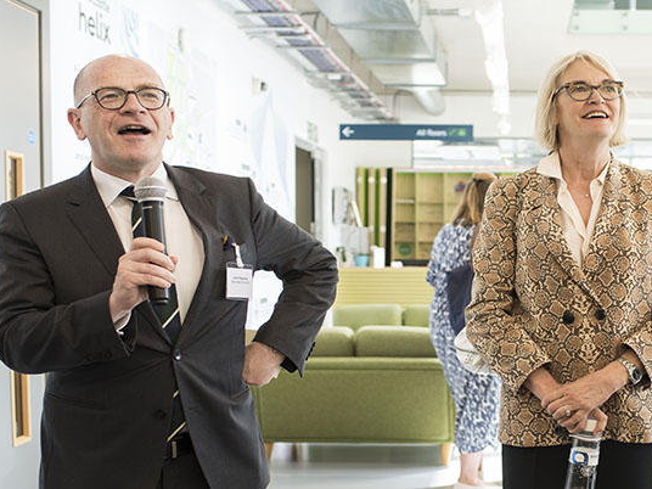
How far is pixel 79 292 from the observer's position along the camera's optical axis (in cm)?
156

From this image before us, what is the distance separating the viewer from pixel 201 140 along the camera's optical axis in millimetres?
6488

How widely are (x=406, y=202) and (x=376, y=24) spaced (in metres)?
8.85

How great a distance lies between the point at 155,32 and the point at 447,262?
2681 mm

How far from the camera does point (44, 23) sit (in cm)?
386

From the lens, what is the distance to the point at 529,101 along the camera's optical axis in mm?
14312

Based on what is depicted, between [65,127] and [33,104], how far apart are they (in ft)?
1.90

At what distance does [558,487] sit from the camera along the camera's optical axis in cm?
192

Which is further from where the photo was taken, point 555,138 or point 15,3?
point 15,3

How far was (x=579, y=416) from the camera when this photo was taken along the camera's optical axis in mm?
1821

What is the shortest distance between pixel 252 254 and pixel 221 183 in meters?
0.18

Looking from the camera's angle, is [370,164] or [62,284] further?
[370,164]

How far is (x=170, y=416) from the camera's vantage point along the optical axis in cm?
158

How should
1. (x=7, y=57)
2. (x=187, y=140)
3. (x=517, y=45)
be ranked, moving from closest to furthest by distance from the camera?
(x=7, y=57), (x=187, y=140), (x=517, y=45)

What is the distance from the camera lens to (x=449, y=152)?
1551cm

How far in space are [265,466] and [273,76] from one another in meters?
7.74

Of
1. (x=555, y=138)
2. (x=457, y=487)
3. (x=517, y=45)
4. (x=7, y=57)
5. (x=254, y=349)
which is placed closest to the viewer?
(x=254, y=349)

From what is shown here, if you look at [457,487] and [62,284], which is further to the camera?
[457,487]

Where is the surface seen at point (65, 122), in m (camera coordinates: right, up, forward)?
(-1.39, 0.65, 4.32)

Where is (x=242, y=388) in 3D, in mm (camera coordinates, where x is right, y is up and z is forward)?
(-180, -312, 1739)

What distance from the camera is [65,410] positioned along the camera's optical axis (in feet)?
5.16

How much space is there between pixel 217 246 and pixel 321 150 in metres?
10.6

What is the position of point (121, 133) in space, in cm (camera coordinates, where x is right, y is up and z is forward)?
(-42, 23, 166)
